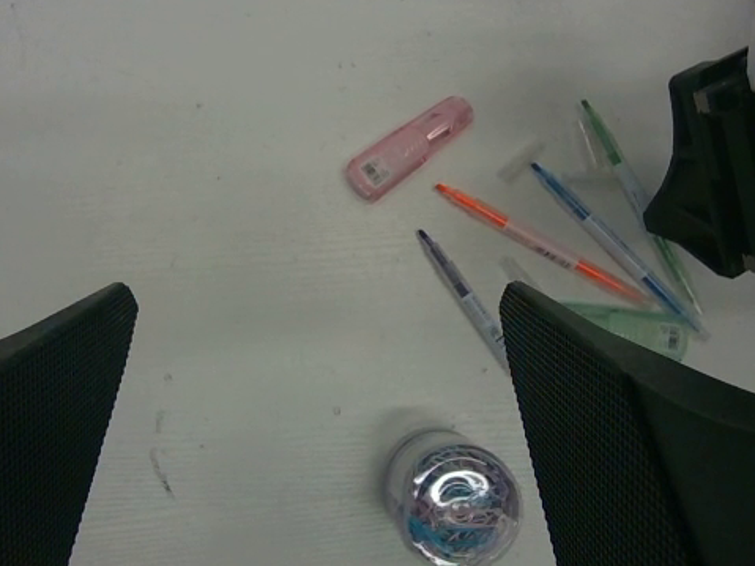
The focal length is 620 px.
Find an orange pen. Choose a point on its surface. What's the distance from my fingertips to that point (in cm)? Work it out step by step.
Where the fingertips would meet: pixel (309, 325), depth ≈ 14.8 cm
Orange pen: pixel (528, 238), depth ≈ 35.8 cm
Ahead = object depth - fingertip depth = 35.8 - 14.8 = 21.0 cm
Right of the fingertips ≈ 11.6 cm
Down from the fingertips ≈ -1.6 cm
Distance = √(ahead² + right² + down²) = √(21.0² + 11.6² + (-1.6)²) = 24.0 cm
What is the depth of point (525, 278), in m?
0.357
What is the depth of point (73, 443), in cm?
11.8
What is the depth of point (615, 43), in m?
0.391
